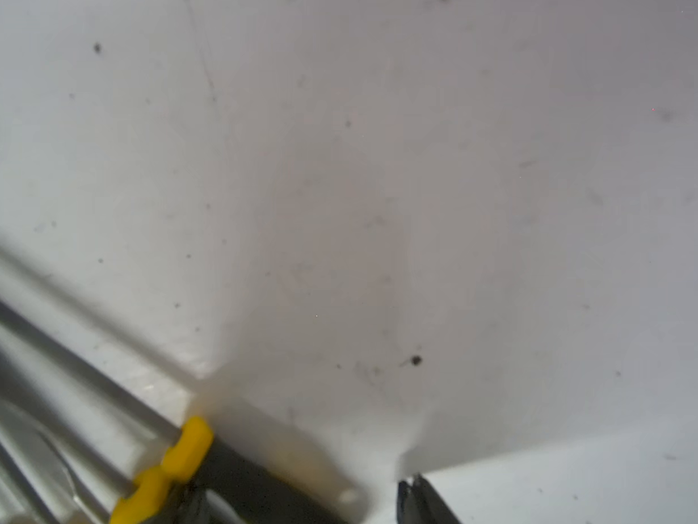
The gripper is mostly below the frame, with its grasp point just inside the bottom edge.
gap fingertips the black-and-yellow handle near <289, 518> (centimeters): 0.9
